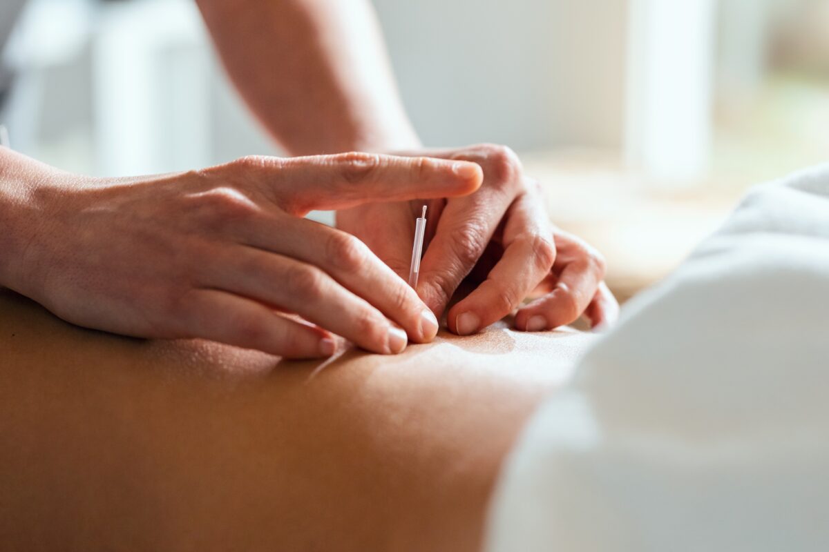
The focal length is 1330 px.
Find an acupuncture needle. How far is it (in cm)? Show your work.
Pixel: (417, 249)
Edges: (412, 286), (423, 205)
Apparent span = √((423 − 412)² + (286 − 205)²) = 82 px
Actual span ≈ 3.0 cm
Distance = focal length × actual span / apparent span = 1330 × 3.0 / 82 = 48.7 cm
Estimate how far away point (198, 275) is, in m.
0.427
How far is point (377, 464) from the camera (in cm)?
37.0
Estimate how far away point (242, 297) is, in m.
0.426
